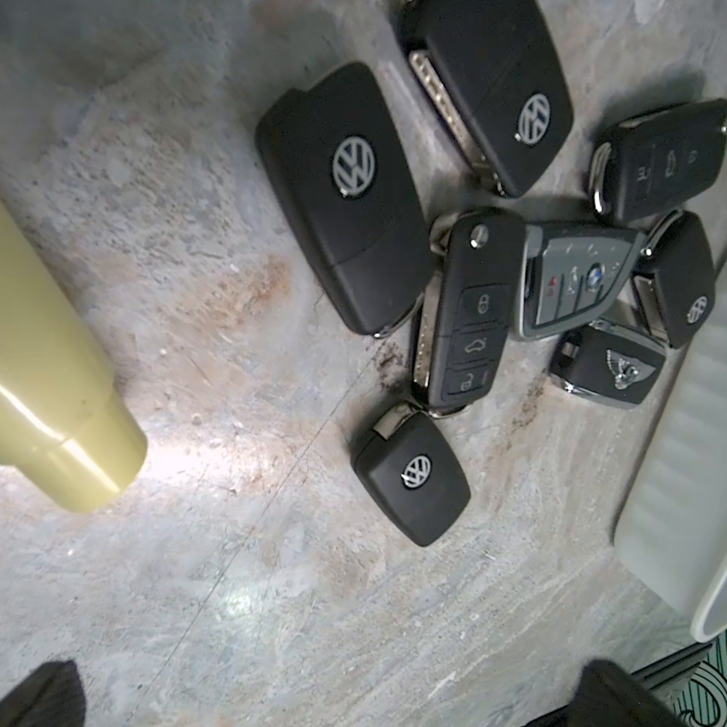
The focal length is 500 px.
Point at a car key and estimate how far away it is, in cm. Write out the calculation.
Pixel: (329, 148)
Edge pixels: (307, 91), (399, 324)
Span in the image = √((399 − 307)² + (324 − 91)²) = 251 px
True span ≈ 6.3 cm
Distance = focal length × true span ÷ span in the image = 500 × 6.3 ÷ 251 = 12.5 cm
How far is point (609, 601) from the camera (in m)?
0.390
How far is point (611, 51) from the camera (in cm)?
16.9
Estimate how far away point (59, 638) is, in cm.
15.3
